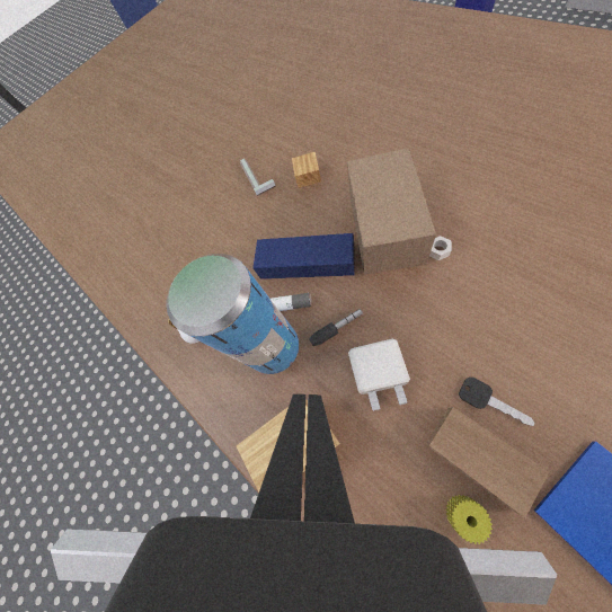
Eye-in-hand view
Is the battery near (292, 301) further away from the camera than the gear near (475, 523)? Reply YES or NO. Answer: YES
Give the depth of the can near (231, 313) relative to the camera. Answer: 15.9 cm
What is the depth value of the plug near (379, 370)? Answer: 23.8 cm
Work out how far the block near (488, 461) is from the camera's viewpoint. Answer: 20.4 cm
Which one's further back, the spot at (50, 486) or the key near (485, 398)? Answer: the spot at (50, 486)
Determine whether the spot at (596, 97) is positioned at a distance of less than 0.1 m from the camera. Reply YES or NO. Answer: NO
